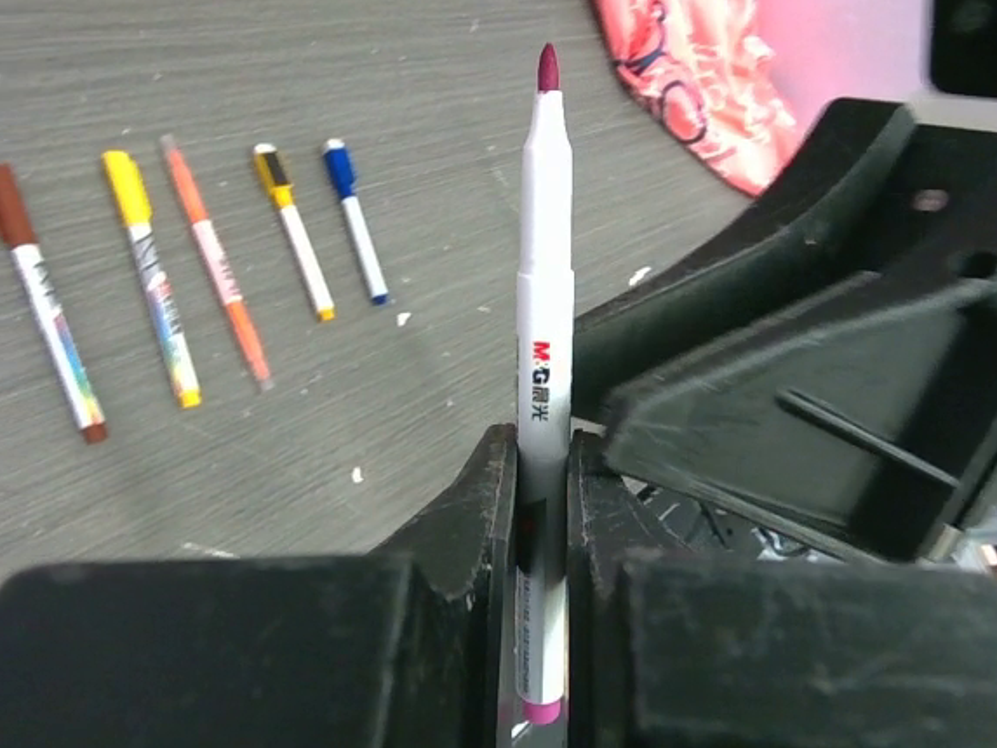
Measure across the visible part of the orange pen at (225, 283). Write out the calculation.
Actual size ≈ 15.5 cm
Endpoints: (166, 135), (267, 389)
Size in the image = √((267 − 166)² + (389 − 135)²) = 273 px
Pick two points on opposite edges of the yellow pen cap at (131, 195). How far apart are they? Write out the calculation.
Actual size ≈ 4.1 cm
Endpoints: (116, 150), (140, 222)
Size in the image = √((140 − 116)² + (222 − 150)²) = 76 px
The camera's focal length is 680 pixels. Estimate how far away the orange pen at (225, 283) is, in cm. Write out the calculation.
Depth = focal length × actual size / size in the image = 680 × 15.5 / 273 = 38.6 cm
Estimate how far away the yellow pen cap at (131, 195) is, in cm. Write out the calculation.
Depth = focal length × actual size / size in the image = 680 × 4.1 / 76 = 36.7 cm
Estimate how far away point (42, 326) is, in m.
0.319
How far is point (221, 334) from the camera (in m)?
0.374
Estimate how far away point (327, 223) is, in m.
0.431
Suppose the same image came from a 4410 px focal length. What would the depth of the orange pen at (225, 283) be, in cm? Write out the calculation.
Depth = focal length × actual size / size in the image = 4410 × 15.5 / 273 = 250.4 cm
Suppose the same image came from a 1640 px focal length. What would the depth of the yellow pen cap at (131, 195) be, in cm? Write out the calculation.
Depth = focal length × actual size / size in the image = 1640 × 4.1 / 76 = 88.5 cm
